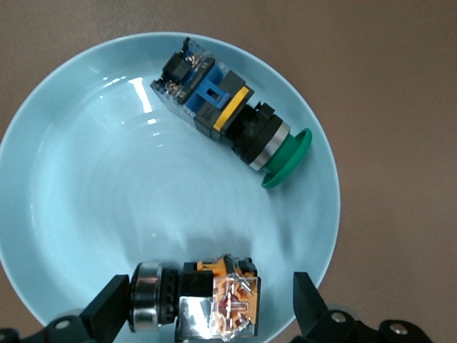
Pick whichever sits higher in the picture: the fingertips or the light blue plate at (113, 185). In the picture, the light blue plate at (113, 185) appears higher than the fingertips.
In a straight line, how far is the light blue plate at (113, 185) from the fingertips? That's about 8.1 centimetres.
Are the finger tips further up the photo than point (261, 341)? Yes.
